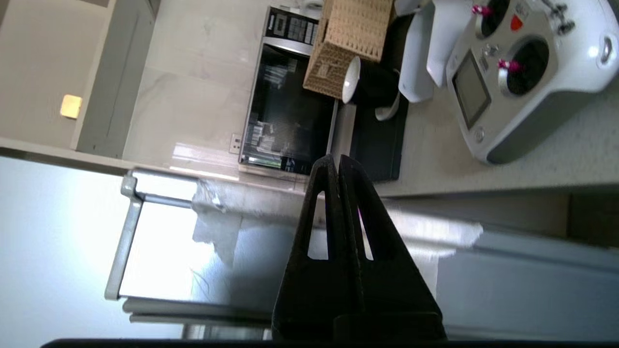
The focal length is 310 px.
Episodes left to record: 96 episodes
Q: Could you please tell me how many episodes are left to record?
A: 96 episodes
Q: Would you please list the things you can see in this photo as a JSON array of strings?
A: ["black gripper", "microwave", "wicker basket", "cup", "white remote controller", "counter", "yellow note on a cabinet", "metal handle"]
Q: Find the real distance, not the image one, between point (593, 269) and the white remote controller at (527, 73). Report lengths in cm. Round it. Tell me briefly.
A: Close to 19cm.
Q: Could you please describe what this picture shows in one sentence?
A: A black gripper is seen in front of a tilted view of a counter holding a microwave, a wicker basket, a cup and a white remote controller with two sticks.
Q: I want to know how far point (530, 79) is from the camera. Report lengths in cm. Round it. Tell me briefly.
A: It's 30cm away.
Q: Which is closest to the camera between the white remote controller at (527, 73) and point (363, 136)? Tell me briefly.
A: The white remote controller at (527, 73).
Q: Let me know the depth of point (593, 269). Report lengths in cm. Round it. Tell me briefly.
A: Point (593, 269) sits about 23cm away.
